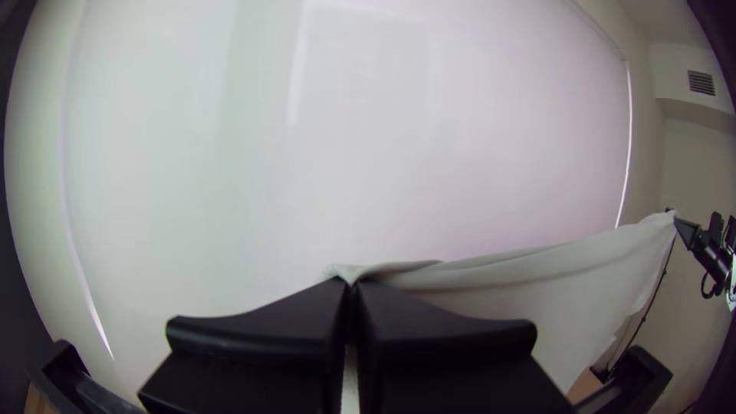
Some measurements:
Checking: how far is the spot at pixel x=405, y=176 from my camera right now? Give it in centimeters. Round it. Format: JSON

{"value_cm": 34}

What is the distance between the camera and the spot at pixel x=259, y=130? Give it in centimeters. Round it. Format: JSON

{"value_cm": 34}

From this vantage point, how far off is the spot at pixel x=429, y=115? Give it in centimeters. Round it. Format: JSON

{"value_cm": 33}

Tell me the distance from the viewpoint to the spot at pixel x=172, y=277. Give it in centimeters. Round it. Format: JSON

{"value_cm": 38}

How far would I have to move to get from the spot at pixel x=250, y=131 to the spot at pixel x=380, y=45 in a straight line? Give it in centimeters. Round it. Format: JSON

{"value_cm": 22}

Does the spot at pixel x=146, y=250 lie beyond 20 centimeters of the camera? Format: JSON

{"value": true}

